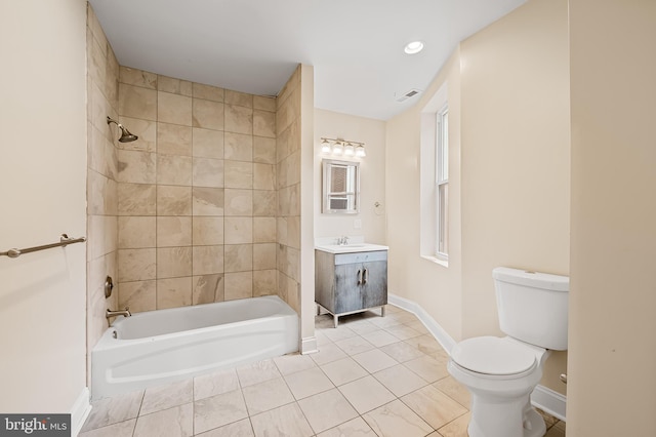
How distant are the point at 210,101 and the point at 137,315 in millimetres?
2065

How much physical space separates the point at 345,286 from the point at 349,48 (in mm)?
2157

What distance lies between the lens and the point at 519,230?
5.47ft

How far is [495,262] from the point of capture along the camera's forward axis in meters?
1.80

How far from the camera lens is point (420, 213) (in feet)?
9.67

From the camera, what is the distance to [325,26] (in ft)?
5.89

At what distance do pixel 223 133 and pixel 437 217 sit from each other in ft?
7.91

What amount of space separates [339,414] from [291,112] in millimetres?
2362

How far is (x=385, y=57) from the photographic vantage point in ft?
7.09

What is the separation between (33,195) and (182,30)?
1435mm

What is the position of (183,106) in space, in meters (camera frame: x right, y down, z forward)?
(-1.36, -1.06, 2.48)

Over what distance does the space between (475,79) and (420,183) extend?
1.21m

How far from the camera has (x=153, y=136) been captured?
7.73ft

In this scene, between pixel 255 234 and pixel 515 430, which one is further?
pixel 255 234

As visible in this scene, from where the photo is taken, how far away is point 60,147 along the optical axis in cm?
131

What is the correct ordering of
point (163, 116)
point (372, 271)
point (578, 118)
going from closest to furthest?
point (578, 118), point (163, 116), point (372, 271)

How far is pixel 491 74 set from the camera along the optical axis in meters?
1.80

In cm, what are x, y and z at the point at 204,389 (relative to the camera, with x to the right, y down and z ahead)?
(-84, 116, 178)

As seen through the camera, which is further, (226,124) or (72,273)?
(226,124)

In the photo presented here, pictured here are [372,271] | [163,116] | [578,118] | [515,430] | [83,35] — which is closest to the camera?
[578,118]

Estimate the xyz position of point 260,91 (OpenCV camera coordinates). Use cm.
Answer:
(-70, -132, 273)

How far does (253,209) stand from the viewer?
9.10 feet

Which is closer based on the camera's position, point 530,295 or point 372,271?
point 530,295
